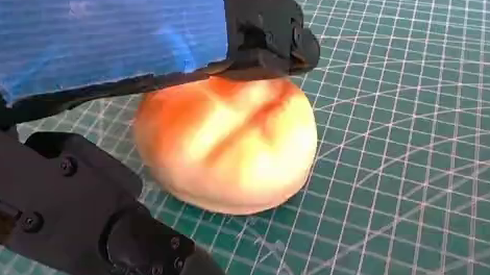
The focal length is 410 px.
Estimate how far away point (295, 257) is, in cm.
16.3
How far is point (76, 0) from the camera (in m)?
0.06
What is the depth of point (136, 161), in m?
0.20
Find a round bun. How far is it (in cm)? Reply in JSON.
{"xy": [229, 145], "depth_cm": 15.3}
